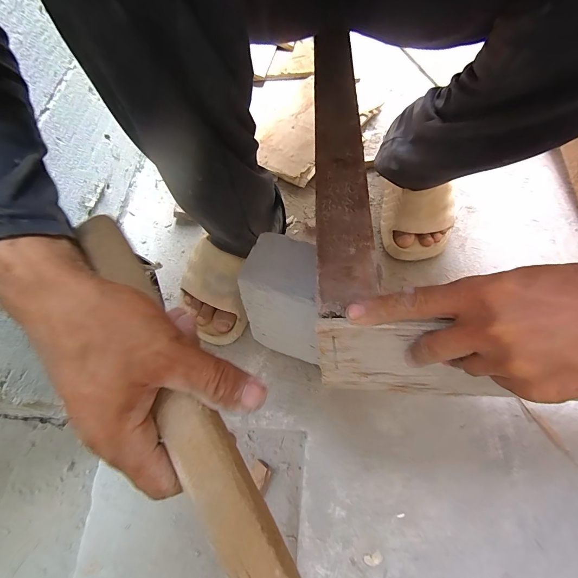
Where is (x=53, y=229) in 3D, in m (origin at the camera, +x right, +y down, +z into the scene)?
(-0.133, -0.034, 0.179)

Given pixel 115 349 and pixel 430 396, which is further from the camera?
pixel 430 396

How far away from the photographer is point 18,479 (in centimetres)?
65.3

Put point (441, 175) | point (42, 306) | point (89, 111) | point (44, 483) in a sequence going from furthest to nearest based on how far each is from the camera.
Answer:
point (44, 483), point (89, 111), point (441, 175), point (42, 306)

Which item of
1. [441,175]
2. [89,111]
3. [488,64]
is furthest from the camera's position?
[89,111]

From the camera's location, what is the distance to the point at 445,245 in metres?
0.57

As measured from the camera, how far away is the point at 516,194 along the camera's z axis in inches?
25.56

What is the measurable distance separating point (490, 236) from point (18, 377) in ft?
2.55

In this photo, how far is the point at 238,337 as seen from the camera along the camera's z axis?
49.8 cm

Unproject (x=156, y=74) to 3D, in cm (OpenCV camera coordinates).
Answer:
(-8.7, -14.1, 20.7)

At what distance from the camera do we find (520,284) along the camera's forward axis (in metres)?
0.18

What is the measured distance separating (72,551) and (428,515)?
68.3cm

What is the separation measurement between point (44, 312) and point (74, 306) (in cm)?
1.3

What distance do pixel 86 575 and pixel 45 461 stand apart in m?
0.33

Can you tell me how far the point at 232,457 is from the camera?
6.76 inches

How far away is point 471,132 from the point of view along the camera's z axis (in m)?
0.36

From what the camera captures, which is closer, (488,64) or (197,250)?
(488,64)

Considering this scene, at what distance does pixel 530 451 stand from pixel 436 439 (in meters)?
0.13

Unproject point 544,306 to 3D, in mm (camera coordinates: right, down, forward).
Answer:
(139, 9, 172)

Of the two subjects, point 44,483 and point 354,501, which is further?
point 44,483

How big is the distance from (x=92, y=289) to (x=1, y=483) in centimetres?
104.1

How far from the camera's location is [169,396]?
0.18 metres

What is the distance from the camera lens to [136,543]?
1.538ft
